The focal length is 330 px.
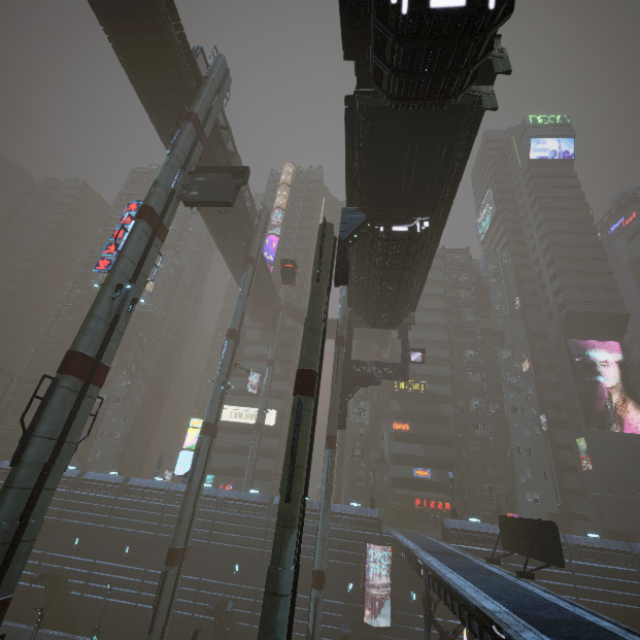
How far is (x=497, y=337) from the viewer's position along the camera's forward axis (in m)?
58.2

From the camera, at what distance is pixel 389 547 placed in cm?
3341

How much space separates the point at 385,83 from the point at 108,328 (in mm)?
15925

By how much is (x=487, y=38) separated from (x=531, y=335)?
59938 mm

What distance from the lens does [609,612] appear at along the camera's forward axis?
97.9 feet

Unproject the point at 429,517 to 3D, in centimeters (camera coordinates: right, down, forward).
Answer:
(1502, 2725, 4531)

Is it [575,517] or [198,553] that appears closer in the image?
[198,553]

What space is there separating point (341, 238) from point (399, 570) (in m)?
33.5

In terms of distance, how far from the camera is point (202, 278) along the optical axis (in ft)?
261

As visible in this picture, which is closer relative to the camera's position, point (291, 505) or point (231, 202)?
point (291, 505)

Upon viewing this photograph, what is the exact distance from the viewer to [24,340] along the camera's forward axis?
7502cm

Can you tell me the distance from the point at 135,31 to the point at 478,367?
55324 mm

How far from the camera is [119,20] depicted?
868 inches

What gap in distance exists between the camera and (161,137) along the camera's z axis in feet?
99.2

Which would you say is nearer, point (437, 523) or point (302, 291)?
point (437, 523)

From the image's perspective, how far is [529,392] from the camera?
5192cm

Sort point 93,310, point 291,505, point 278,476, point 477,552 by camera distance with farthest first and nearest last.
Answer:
point 278,476 → point 477,552 → point 93,310 → point 291,505

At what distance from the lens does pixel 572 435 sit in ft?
163

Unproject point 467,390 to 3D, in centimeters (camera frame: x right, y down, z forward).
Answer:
(2272, 1084, 5093)

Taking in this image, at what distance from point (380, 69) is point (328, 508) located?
86.2ft

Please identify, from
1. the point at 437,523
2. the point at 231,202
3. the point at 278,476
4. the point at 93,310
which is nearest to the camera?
the point at 93,310

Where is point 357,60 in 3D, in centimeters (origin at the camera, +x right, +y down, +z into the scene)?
(143, -1002, 1279)

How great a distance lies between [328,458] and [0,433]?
207ft
